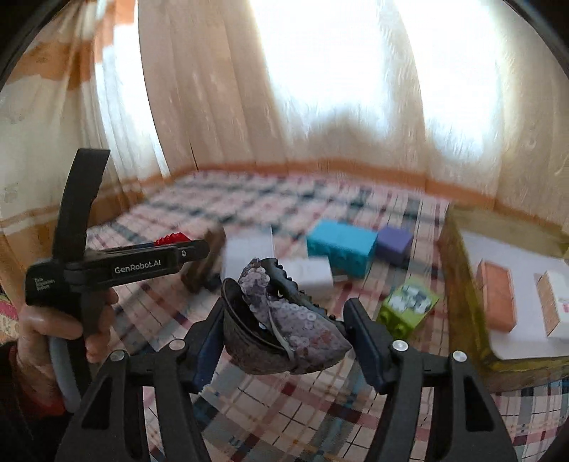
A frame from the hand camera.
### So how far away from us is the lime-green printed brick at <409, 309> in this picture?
It's 13 cm away.

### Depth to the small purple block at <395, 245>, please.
20 cm, roughly.

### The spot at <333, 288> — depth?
18 cm, roughly.

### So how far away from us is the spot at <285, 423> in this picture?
About 10 cm.

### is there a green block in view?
Yes, there's a green block with a printed pattern.

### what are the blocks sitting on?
a patterned, checked cloth

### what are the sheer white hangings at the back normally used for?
They cover windows and soften the light coming in.

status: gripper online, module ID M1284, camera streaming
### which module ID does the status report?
The module ID is M1284.

